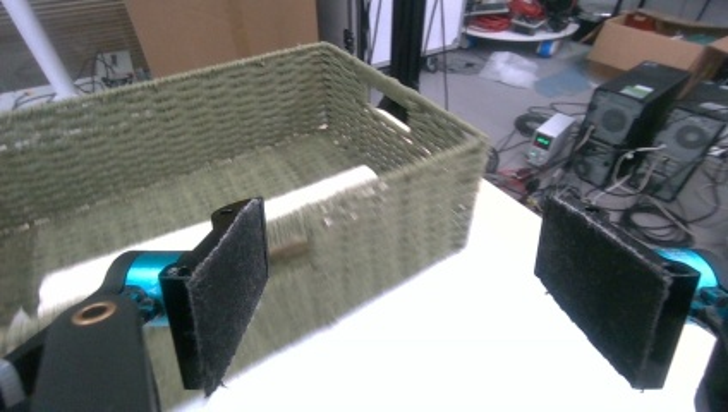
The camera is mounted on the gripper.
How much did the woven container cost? The photo doesn't show its price, so I can't tell.
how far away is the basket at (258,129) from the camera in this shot 45.1cm
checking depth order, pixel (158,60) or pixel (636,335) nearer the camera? Pixel (636,335)
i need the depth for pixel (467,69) 235.1cm
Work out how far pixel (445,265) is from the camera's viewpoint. 34.2cm
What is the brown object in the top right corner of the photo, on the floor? A cardboard box
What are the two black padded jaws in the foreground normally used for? Gripping and holding objects
